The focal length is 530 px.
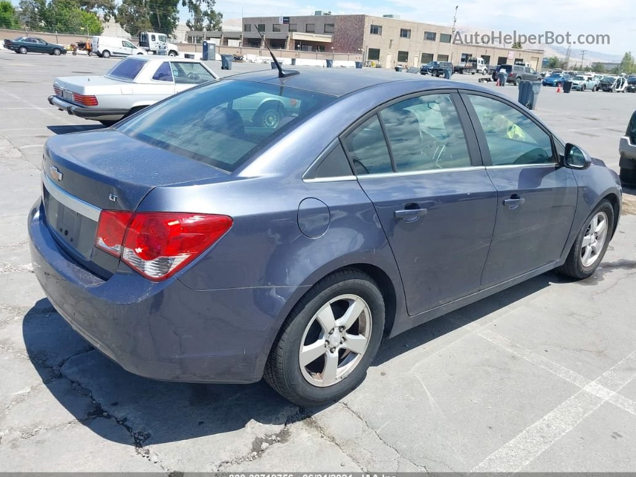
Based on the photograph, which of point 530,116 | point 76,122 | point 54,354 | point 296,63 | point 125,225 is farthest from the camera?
point 296,63

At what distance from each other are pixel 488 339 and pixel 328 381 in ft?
4.84

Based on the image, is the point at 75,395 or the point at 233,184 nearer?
the point at 233,184

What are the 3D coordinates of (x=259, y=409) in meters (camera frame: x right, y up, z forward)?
(-0.31, -0.92, 2.87)

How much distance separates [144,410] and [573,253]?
371 cm

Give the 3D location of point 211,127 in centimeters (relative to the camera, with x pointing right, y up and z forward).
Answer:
(-60, 63, 303)

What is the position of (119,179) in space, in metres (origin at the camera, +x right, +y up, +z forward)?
(-0.89, 0.27, 2.38)

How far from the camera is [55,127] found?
10948mm

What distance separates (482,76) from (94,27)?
54683 mm

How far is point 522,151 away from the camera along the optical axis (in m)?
3.87

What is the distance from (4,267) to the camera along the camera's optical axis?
4328mm

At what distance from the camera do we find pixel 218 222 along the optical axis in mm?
2267

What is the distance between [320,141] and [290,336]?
978mm

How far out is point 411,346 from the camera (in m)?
3.63

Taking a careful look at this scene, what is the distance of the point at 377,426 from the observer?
279cm

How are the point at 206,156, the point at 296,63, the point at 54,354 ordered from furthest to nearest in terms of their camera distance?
the point at 296,63 → the point at 54,354 → the point at 206,156

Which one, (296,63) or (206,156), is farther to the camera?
(296,63)

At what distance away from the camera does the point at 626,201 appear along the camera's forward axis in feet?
26.8

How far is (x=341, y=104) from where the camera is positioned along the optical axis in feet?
9.43

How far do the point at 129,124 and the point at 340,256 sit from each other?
5.93ft

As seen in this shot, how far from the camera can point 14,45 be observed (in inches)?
1681

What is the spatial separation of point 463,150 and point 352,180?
3.35ft

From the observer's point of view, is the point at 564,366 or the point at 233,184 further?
the point at 564,366
